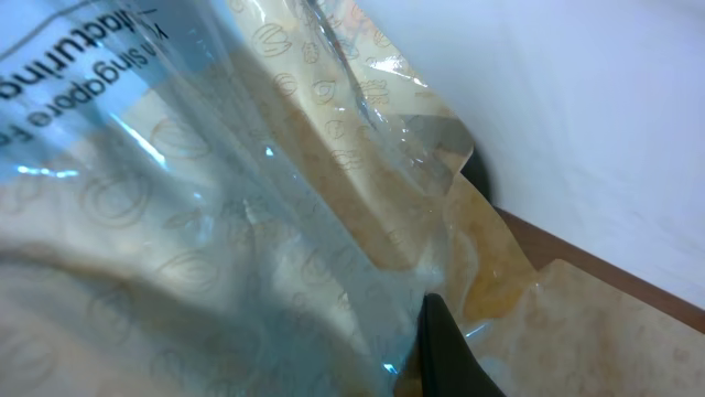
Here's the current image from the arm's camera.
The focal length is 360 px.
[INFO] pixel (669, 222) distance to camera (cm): 48.4
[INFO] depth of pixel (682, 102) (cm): 34.7
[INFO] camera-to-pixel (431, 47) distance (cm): 41.2
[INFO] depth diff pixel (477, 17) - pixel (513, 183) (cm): -18.9
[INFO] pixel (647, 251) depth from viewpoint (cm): 55.4
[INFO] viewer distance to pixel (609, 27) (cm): 31.8
